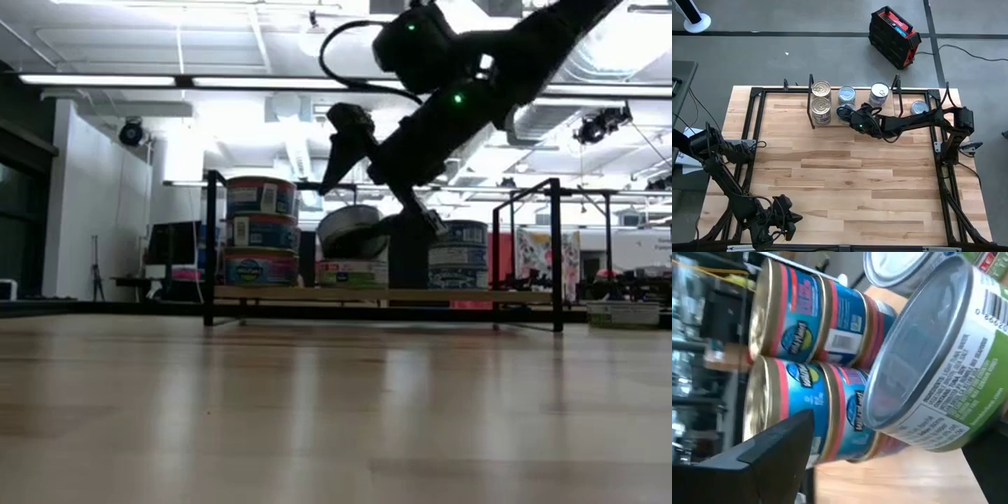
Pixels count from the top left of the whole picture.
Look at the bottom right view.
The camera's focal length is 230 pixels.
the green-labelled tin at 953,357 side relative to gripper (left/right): right
